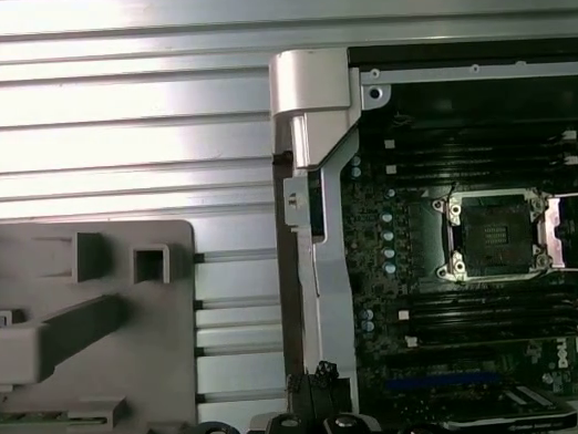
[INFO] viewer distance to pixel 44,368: 9 inches.
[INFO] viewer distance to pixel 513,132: 14 inches.
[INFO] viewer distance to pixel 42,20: 15 inches.
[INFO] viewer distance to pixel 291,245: 14 inches.
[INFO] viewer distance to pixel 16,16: 15 inches.
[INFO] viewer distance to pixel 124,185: 15 inches.
